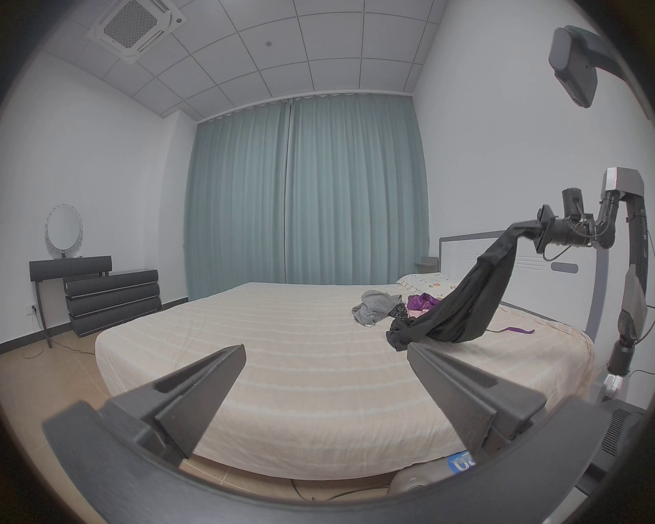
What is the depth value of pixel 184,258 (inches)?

About 86.0 in from the camera.

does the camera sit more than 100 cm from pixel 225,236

Yes

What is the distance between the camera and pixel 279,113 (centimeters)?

Maybe 192.6 cm.

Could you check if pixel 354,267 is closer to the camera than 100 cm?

No

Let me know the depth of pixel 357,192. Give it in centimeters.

I'd estimate 191.9 cm.

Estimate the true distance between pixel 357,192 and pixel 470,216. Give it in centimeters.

119.7 cm or so.

